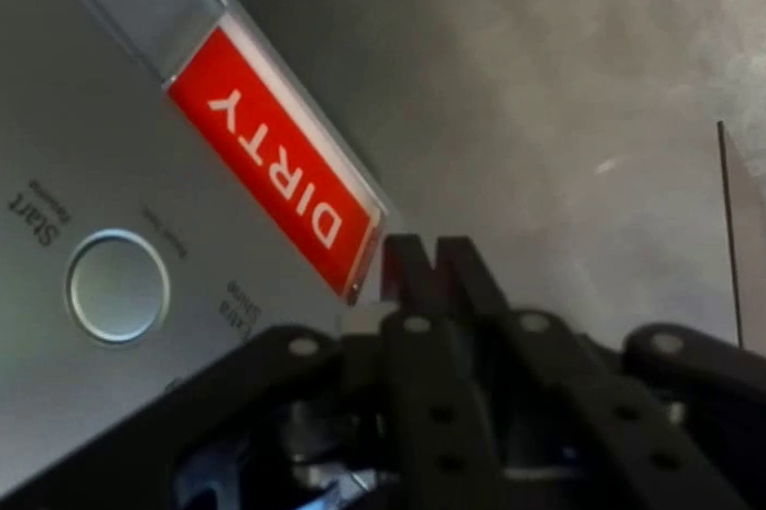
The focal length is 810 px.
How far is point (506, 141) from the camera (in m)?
0.913
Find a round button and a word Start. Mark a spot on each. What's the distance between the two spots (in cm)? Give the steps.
Round button: pixel (117, 290), depth ≈ 15.8 cm
Word Start: pixel (32, 219), depth ≈ 15.0 cm
Difference across the image ≈ 2.0 cm
Depth difference = 15.8 - 15.0 = 0.8 cm
Distance = sqrt(difference across the image^2 + depth difference^2) = sqrt(2.0^2 + 0.8^2) = 2.2 cm
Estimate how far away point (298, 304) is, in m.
0.191
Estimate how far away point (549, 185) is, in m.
0.941
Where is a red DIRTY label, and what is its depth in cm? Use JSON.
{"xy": [277, 161], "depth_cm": 21.2}
